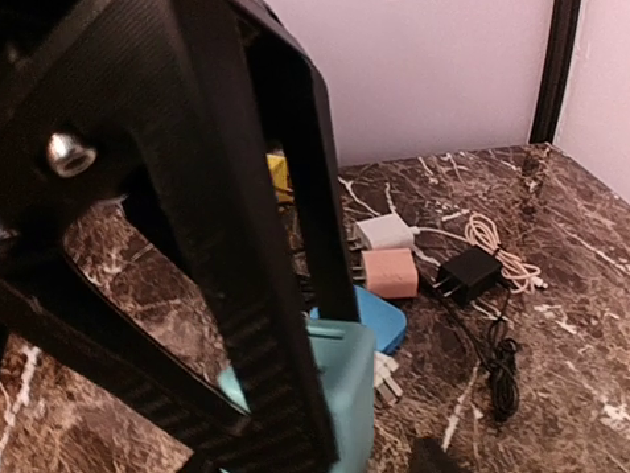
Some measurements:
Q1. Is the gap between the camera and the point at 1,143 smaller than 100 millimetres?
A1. yes

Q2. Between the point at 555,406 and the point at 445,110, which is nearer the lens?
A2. point at 555,406

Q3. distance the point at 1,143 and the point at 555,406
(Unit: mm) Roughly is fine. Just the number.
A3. 344

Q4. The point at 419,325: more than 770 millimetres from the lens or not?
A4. no

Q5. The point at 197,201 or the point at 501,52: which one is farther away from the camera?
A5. point at 501,52

